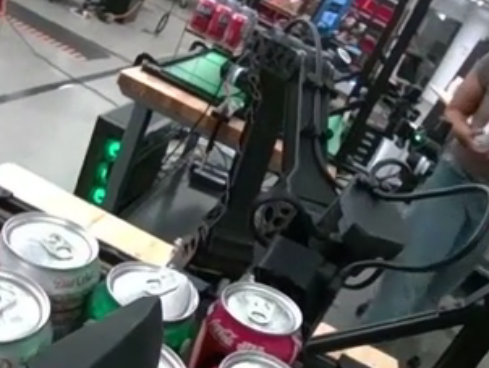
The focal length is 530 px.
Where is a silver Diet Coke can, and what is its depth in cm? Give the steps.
Position in the image: (42, 247)
Edges: (11, 219), (85, 298)
Size in pixels = √((85 - 11)² + (298 - 219)²) = 108 px
True size ≈ 6.3 cm
Depth = focal length × true size / size in pixels = 530 × 6.3 / 108 = 30.9 cm
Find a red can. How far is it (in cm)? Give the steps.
Position in the image: (251, 321)
Edges: (200, 332), (301, 318)
Size in pixels = √((301 - 200)² + (332 - 318)²) = 102 px
True size ≈ 6.5 cm
Depth = focal length × true size / size in pixels = 530 × 6.5 / 102 = 33.8 cm
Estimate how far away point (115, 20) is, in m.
5.581
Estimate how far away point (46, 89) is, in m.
3.577
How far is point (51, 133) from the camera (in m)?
3.070
